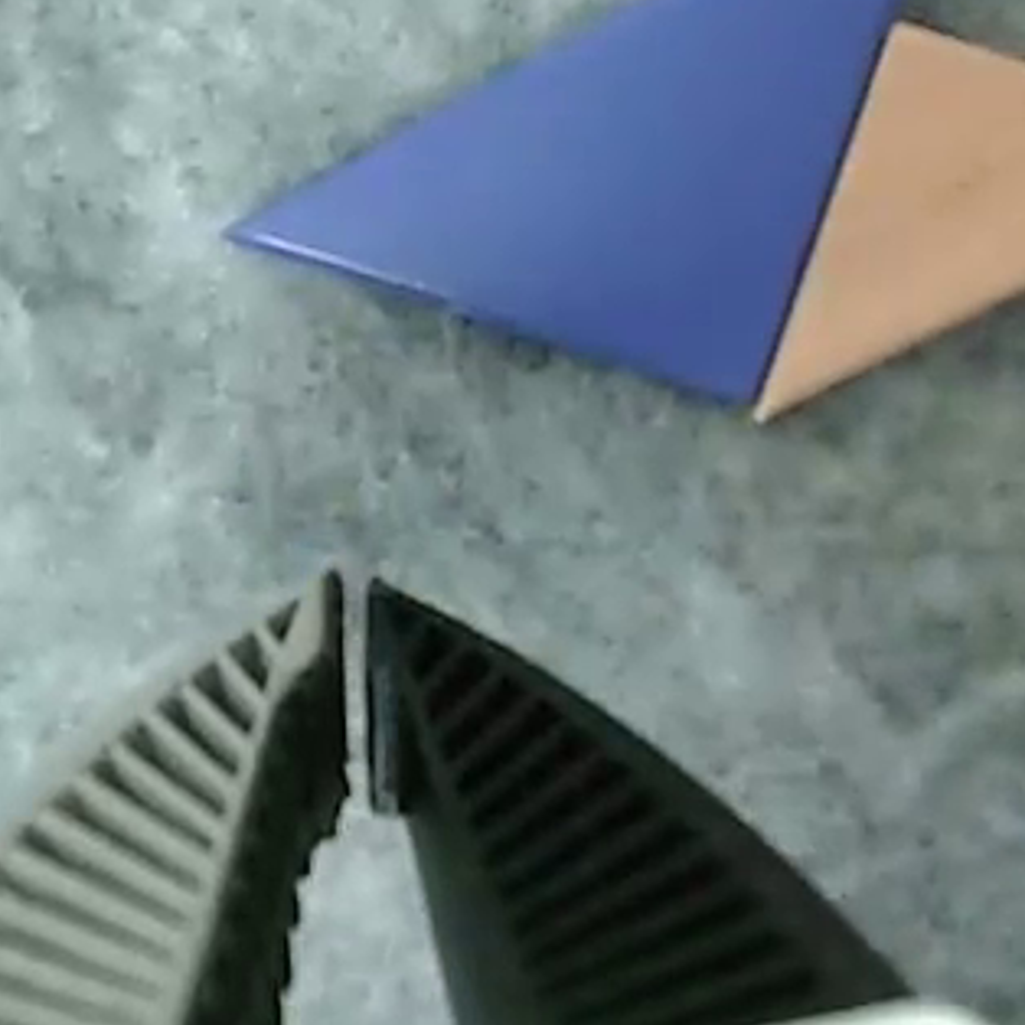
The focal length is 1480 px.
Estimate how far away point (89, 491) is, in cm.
12.5
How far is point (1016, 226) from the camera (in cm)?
11.1
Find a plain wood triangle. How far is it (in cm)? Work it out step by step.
Location: (977, 190)
Edge pixels: (894, 28), (1024, 288)
Size in the image = sqrt((1024 - 894)^2 + (288 - 28)^2) = 291 px
True size: about 2.2 cm
Distance = focal length * true size / size in the image = 1480 * 2.2 / 291 = 11.2 cm
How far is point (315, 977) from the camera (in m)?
0.135
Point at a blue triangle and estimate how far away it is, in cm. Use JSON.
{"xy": [634, 158], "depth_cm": 11.2}
